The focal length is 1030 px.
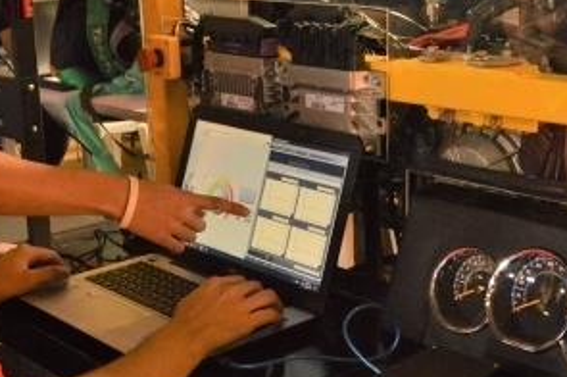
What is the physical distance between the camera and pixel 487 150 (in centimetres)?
141

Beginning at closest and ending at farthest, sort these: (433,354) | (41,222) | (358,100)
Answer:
(433,354), (358,100), (41,222)

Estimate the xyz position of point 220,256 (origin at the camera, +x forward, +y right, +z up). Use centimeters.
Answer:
(160, -10, -10)

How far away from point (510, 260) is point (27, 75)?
1067mm

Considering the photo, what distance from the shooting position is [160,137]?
1.89 meters

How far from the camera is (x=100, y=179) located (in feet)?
5.16

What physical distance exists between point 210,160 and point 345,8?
0.33 metres

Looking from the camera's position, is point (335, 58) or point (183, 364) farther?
point (335, 58)

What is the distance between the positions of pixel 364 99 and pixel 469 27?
188 mm

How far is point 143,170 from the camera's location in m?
2.85

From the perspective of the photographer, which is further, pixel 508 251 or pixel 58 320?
pixel 58 320

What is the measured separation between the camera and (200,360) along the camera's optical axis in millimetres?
1292

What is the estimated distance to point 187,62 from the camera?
1812 millimetres

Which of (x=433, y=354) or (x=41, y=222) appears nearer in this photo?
(x=433, y=354)

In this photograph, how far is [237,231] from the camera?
157 cm

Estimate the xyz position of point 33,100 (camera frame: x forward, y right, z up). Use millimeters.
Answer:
(1945, -476, 166)

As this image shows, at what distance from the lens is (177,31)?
1818 millimetres

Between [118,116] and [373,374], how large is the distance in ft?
6.80

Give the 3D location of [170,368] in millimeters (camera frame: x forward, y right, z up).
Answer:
(1246, -136, -215)

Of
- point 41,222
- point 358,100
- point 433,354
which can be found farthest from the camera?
point 41,222

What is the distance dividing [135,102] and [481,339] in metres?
2.11

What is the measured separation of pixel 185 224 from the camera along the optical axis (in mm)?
1569

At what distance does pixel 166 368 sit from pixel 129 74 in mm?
2084
